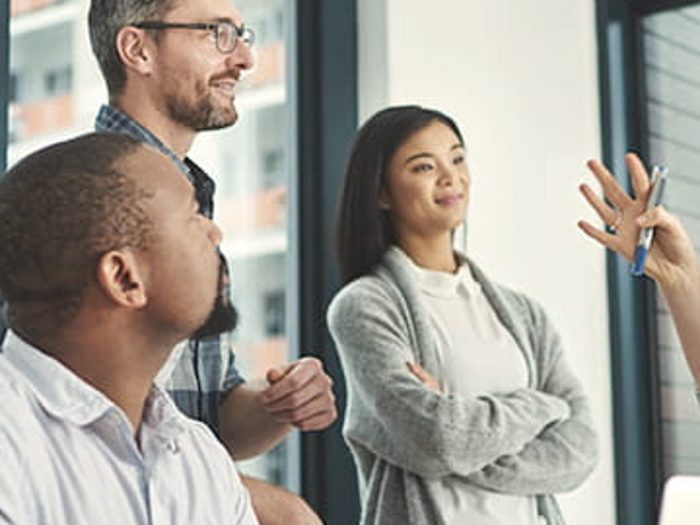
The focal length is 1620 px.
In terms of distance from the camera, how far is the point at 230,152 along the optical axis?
342cm

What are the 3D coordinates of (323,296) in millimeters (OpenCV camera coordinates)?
(-57, 74, 3508)

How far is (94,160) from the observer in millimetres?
1454

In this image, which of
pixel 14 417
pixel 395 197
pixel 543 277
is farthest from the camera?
pixel 543 277

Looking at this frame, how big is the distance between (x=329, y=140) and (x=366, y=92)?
16cm

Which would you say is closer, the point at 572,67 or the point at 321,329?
the point at 321,329

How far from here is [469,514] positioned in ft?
9.24

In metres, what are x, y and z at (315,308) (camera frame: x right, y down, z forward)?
(-0.07, 0.10, 3.50)

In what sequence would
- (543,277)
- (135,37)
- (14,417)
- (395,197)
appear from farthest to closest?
1. (543,277)
2. (395,197)
3. (135,37)
4. (14,417)

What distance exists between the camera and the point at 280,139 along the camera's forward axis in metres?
3.56

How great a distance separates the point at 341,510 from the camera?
3447 mm

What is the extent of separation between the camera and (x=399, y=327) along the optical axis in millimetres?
2858

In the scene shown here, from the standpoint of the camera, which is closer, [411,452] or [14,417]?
[14,417]

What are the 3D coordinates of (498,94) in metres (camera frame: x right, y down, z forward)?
(0.36, -0.41, 3.97)

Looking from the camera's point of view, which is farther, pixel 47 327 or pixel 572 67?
pixel 572 67

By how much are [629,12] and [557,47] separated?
34cm

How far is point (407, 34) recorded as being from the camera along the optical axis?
3.71m

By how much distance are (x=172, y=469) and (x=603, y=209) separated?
84cm

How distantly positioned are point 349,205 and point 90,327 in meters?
1.61

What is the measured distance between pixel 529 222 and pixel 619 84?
0.60 meters

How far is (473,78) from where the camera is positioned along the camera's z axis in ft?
12.8

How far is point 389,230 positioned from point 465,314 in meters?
0.22

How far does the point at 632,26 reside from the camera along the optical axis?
4.45 metres
